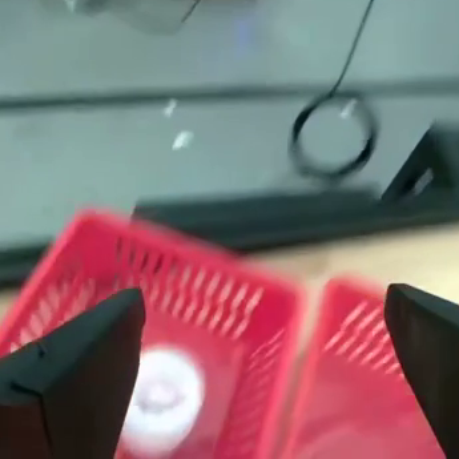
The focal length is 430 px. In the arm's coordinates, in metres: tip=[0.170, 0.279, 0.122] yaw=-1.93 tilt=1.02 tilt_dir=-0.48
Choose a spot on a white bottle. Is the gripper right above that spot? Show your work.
White bottle: at (165, 405)
Going straight down, the gripper lands at: (201, 420)
Gap right in the image ~ -0.021 m
Gap up in the image ~ -0.008 m (measured parallel to the ground, though from here the point appears above the landing spot)
Image right, in the arm's axes = (cos(yaw), sin(yaw)) = (cos(-1.93), sin(-1.93)) = (-0.352, -0.936)
Image up, in the arm's axes = (-sin(yaw), cos(yaw)) = (0.936, -0.352)
Move = gap right * image right + gap up * image up = -0.021 * (-0.352, -0.936) + (-0.008) * (0.936, -0.352) = (0.000, 0.022) m
New position = tip + move = (0.170, 0.279) + (0.000, 0.022) = (0.170, 0.301) m
Distance to move = sqrt(0.000**2 + 0.022**2) = 0.022 m
Lined up (within 0.02 m)? 0.022 >= 0.02, so no
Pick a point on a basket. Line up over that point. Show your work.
Basket: at (225, 310)
Going straight down, the gripper lands at: (201, 420)
Gap right in the image ~ 0.007 m
Gap up in the image ~ 0.047 m
Image right, in the arm's axes = (cos(yaw), sin(yaw)) = (cos(-1.93), sin(-1.93)) = (-0.352, -0.936)
Image up, in the arm's axes = (-sin(yaw), cos(yaw)) = (0.936, -0.352)
Move = gap right * image right + gap up * image up = 0.007 * (-0.352, -0.936) + 0.047 * (0.936, -0.352) = (0.042, -0.023) m
New position = tip + move = (0.170, 0.279) + (0.042, -0.023) = (0.212, 0.256) m
Distance to move = sqrt(0.042**2 + (-0.023)**2) = 0.048 m
Lined up already (within 0.02 m)? 0.048 >= 0.02, so no
